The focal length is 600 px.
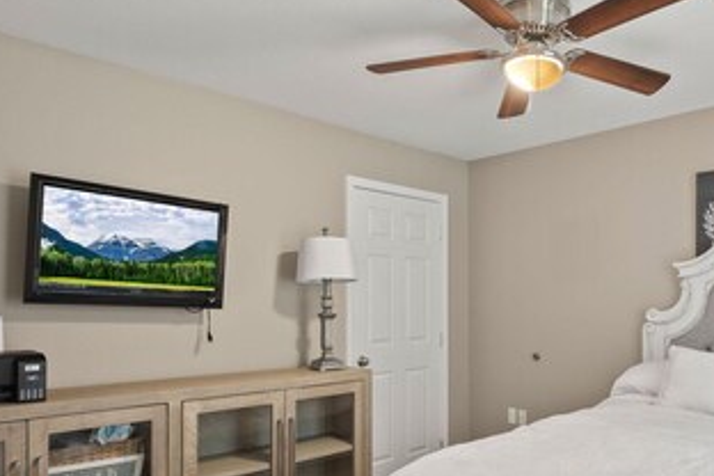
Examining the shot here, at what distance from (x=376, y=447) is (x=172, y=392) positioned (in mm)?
1730

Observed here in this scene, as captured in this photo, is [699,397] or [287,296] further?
[287,296]

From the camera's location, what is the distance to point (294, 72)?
328 centimetres

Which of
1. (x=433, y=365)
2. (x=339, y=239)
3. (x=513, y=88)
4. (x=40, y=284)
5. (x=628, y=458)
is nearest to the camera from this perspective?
(x=628, y=458)

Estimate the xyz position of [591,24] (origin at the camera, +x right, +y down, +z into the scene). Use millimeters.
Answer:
(766, -685, 1946)

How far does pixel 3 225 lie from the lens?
3027 mm

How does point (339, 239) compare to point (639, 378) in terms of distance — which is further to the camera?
point (339, 239)

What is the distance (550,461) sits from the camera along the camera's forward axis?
6.33 feet

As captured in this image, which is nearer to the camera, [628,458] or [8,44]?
[628,458]

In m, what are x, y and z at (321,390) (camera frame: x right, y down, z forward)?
(-0.17, 0.84, 3.35)

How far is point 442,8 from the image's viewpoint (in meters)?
2.46

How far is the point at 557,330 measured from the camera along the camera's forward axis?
3.97m

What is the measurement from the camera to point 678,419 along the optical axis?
8.09ft

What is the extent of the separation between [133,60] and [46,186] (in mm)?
747

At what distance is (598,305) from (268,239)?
2098mm

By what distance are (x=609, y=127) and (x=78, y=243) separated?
2.99m

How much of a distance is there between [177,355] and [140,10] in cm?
161

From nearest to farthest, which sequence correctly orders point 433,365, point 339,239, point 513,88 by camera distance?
point 513,88 → point 339,239 → point 433,365

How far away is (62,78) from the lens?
3226 millimetres

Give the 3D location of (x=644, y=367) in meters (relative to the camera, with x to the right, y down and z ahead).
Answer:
(1.63, 0.73, 3.12)

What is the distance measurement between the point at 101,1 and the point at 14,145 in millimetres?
780

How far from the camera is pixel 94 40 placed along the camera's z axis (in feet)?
10.2

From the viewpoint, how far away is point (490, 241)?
15.0ft
